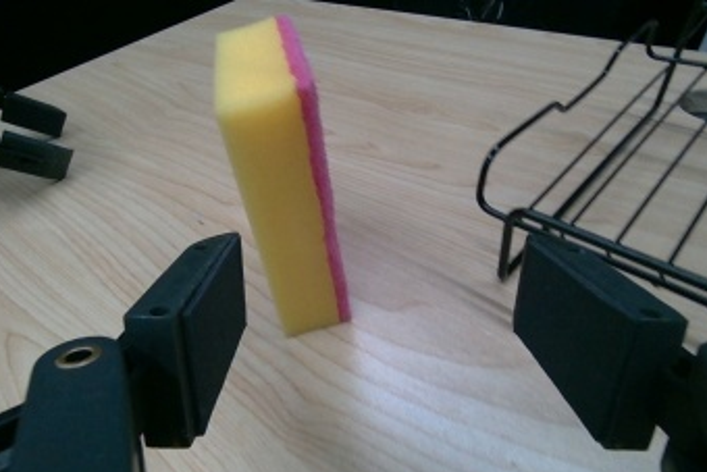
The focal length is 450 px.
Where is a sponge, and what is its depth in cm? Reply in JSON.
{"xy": [267, 92], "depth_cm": 12.6}
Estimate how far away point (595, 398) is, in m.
0.077
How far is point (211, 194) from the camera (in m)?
0.283
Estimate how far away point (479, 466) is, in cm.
15.1
